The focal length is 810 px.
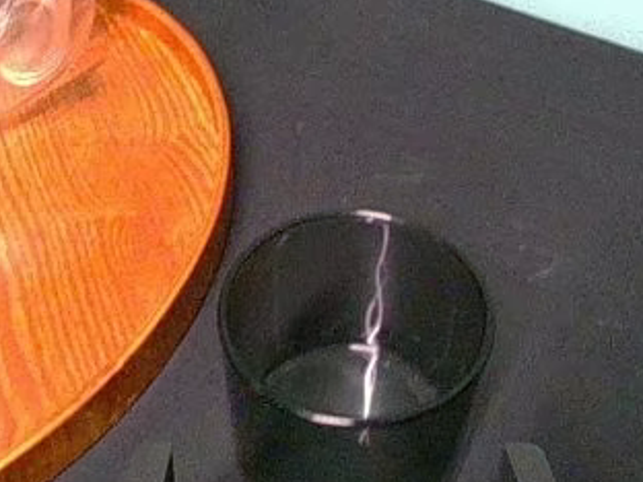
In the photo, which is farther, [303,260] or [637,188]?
[637,188]

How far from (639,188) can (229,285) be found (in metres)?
0.180

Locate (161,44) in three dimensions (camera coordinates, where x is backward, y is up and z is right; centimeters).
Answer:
(-37.2, 9.1, -7.4)

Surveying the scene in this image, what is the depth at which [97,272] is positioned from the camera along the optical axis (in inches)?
10.81

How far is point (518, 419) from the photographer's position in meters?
0.238

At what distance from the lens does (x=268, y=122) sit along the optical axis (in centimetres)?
33.7

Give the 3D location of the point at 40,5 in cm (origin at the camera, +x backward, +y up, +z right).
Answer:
(-28.7, 8.5, -10.1)

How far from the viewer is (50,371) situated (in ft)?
0.810

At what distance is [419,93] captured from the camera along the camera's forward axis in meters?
0.350

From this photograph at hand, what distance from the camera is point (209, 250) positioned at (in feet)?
0.893

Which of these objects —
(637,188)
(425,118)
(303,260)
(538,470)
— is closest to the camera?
(538,470)

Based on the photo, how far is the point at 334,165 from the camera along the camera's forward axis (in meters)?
0.318

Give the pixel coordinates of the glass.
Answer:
[357, 338]

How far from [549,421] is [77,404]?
0.440ft

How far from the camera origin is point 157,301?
265mm

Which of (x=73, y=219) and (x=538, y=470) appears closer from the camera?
(x=538, y=470)

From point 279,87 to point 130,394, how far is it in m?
0.165

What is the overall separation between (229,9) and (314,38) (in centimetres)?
5.1
